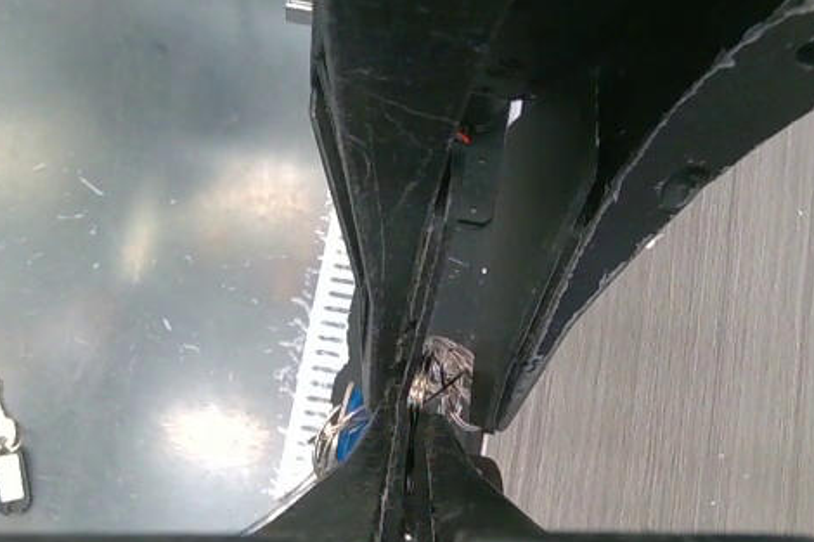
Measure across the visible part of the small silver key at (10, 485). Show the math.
Actual size ≈ 4.3 cm
Edge pixels: (5, 452), (15, 513)
Size in the image = √((15 − 5)² + (513 − 452)²) = 62 px
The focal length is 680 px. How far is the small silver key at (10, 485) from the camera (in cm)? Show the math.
Distance = focal length × actual size / size in the image = 680 × 4.3 / 62 = 47.2 cm
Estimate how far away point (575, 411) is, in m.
0.49
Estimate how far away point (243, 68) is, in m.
0.52
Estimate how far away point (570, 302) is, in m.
0.13
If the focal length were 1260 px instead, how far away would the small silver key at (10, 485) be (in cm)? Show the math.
Distance = focal length × actual size / size in the image = 1260 × 4.3 / 62 = 87.4 cm
